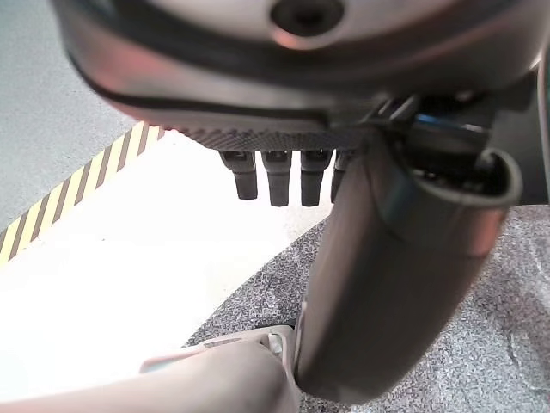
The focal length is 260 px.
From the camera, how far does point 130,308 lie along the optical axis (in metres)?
0.531

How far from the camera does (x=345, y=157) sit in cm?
10.4

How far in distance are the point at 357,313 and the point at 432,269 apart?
0.080 feet

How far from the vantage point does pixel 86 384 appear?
494mm

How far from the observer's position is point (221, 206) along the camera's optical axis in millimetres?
582

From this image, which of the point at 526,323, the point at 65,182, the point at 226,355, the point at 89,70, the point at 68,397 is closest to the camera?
the point at 89,70

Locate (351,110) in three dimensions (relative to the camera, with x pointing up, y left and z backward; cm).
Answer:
(2.5, -1.5, -6.1)

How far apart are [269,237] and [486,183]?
502mm

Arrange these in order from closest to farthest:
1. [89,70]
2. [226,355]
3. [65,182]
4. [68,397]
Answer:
[89,70], [68,397], [226,355], [65,182]

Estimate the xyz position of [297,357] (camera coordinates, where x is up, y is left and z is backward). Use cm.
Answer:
(-5.7, -0.4, -10.6)

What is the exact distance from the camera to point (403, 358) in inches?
3.14

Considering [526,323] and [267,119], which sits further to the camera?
[526,323]

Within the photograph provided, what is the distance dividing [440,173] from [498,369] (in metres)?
0.578

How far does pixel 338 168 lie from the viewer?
121 mm

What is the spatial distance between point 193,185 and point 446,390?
632 millimetres

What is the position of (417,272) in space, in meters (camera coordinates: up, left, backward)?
(-0.013, -0.032, -0.064)

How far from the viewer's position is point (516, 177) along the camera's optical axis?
0.065 metres

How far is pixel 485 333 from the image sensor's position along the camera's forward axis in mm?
466

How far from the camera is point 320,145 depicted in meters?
0.080

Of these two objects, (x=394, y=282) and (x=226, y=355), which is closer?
(x=394, y=282)

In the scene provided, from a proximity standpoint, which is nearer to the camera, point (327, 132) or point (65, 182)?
point (327, 132)

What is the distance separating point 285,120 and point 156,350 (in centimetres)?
58.2

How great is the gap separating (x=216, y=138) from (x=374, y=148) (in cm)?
4.7
